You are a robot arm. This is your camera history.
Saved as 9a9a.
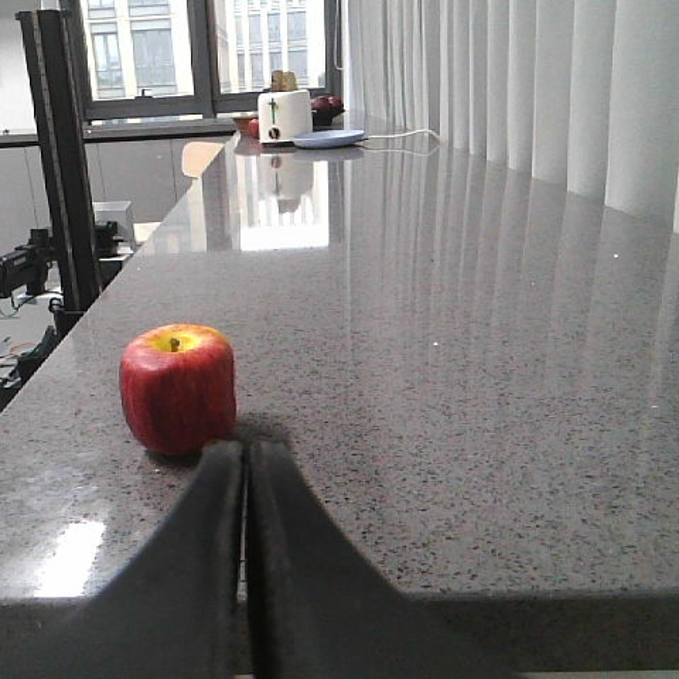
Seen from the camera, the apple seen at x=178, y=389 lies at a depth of 0.4 meters.
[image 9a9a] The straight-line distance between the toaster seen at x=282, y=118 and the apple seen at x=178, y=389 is 2.0 meters.
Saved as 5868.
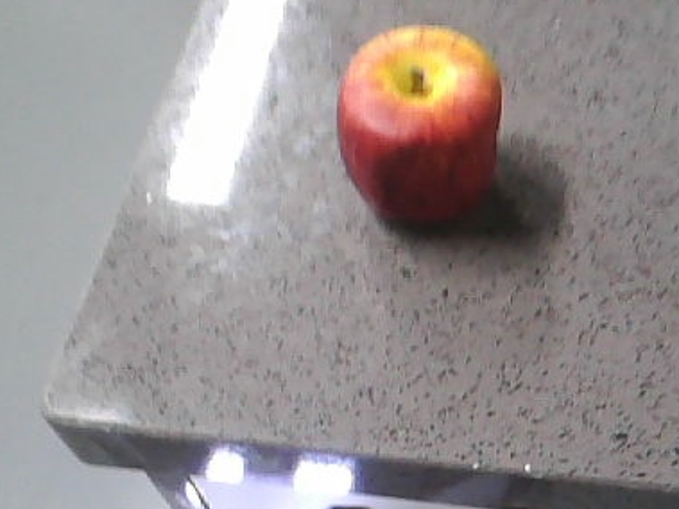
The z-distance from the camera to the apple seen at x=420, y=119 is 0.3 meters.
